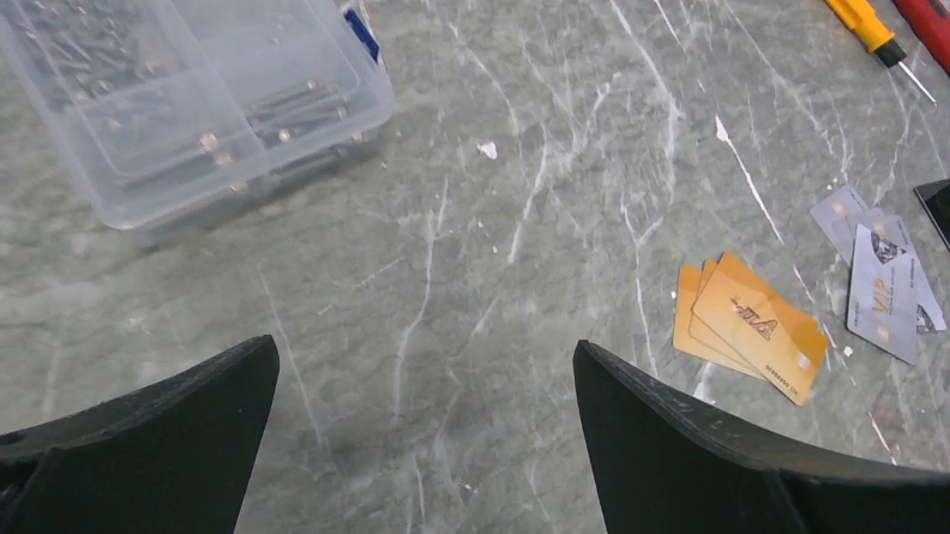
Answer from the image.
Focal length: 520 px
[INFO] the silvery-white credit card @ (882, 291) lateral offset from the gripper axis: right: 30 centimetres
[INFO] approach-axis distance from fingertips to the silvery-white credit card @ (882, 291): 14 centimetres
